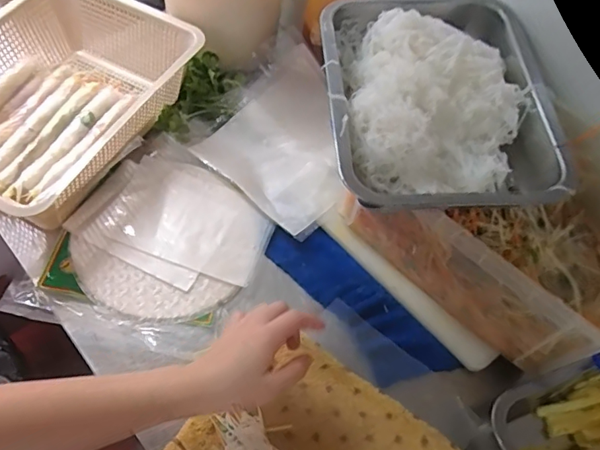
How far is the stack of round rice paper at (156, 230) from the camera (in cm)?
57.5
